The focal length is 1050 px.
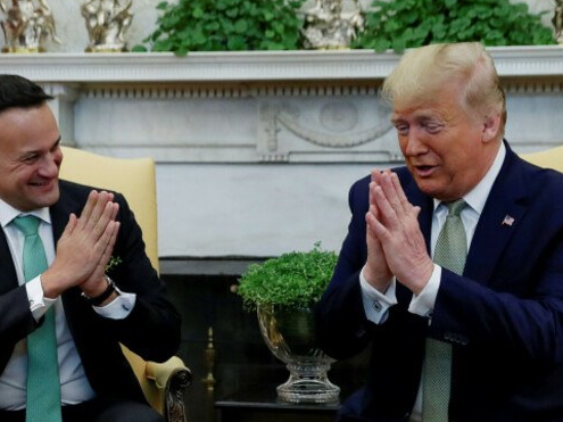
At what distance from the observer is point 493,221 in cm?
224

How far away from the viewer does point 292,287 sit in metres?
2.99

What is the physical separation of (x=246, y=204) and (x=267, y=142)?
28 cm

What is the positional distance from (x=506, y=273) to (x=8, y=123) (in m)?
1.22

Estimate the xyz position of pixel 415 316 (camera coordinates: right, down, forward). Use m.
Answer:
(0.29, 0.23, 2.29)

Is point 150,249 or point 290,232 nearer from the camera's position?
point 150,249

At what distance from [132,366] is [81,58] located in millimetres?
1786

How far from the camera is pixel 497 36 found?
13.5 ft

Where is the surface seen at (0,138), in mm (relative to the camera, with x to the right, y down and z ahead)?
(-680, -176, 2533)

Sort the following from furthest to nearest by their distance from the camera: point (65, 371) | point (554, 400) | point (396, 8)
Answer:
point (396, 8), point (65, 371), point (554, 400)

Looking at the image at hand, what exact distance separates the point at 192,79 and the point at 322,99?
1.83 ft

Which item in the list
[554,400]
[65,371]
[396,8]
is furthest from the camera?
[396,8]

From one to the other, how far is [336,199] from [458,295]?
2.36m

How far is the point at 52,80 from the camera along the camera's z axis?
14.3ft

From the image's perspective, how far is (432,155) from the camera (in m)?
2.22

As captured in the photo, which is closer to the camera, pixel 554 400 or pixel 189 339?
pixel 554 400

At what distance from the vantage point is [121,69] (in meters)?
4.34

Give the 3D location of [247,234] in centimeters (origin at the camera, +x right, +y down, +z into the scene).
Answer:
(-15, 10, 448)

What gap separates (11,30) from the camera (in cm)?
439

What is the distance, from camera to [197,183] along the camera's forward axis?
451 cm

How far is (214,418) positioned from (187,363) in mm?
254

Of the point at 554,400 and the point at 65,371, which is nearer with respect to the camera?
the point at 554,400

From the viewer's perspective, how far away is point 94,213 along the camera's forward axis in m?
2.44
